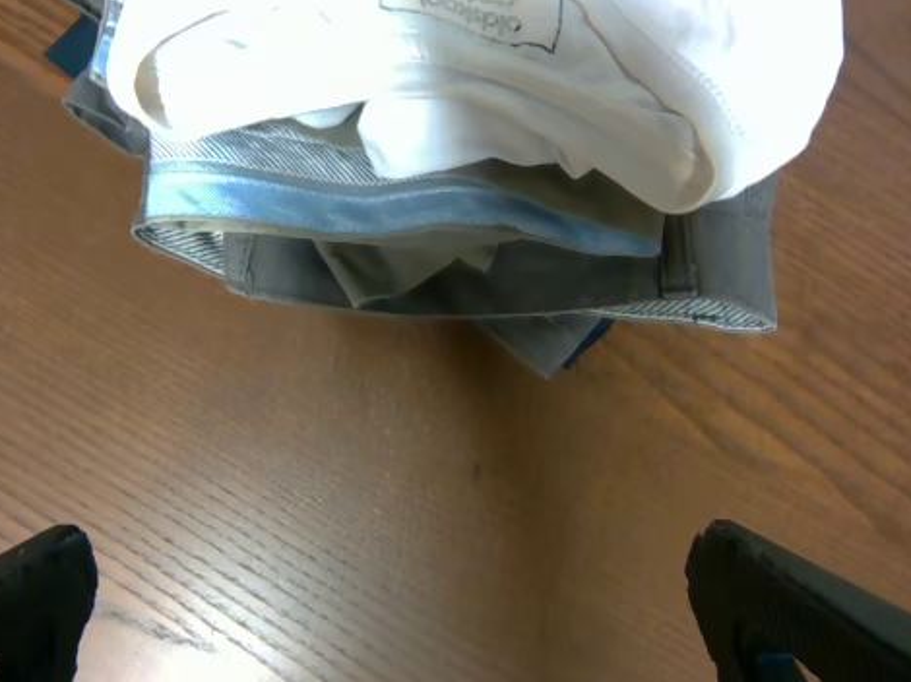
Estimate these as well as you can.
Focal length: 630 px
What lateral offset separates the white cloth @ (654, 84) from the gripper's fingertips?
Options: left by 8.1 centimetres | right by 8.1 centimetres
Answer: right by 8.1 centimetres
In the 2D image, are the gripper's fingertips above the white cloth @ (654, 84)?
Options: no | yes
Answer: no
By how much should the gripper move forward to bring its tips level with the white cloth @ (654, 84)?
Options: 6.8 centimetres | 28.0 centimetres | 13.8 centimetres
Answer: 13.8 centimetres
